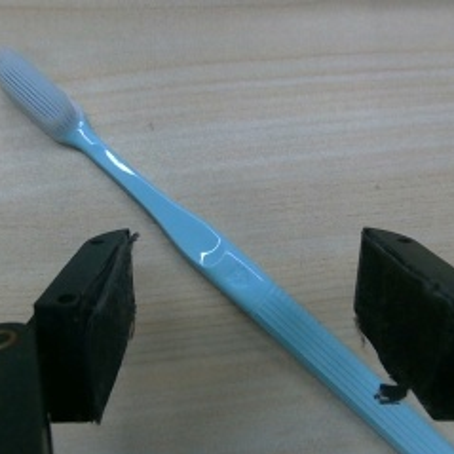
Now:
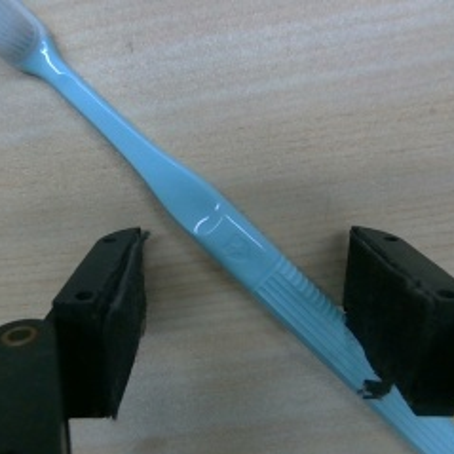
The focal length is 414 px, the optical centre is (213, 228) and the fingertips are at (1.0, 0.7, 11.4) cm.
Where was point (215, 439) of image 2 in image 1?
out of view
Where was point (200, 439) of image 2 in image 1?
out of view
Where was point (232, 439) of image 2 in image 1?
out of view
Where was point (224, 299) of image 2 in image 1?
[222, 332]
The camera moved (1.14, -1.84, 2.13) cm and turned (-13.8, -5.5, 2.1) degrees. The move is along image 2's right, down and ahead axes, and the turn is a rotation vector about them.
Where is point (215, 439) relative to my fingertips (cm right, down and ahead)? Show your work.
Same point in image 1: out of view, so can't triangulate
Depth by eye ≈ 11.9 cm
Right of the camera = (x - centre x) · depth / focal length = (215 - 213) · 11.9 / 414 = 0.1 cm
Down from the camera = (y - centre y) · depth / focal length = (439 - 228) · 11.9 / 414 = 6.1 cm
Offset = (right, down, depth) - fingertips = (0.1, 6.1, 11.9) - (1.0, 0.7, 11.4) = (-0.9, 5.4, 0.5) cm
Is that point where the fingertips would close? no
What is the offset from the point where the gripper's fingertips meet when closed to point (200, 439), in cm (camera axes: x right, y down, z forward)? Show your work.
Same point in image 1: out of view, so can't triangulate
Depth by eye ≈ 11.9 cm
Right of the camera = (x - centre x) · depth / focal length = (200 - 213) · 11.9 / 414 = -0.4 cm
Down from the camera = (y - centre y) · depth / focal length = (439 - 228) · 11.9 / 414 = 6.1 cm
Offset = (right, down, depth) - fingertips = (-0.4, 6.1, 11.9) - (1.0, 0.7, 11.4) = (-1.4, 5.4, 0.5) cm
Is that point where the fingertips would close? no
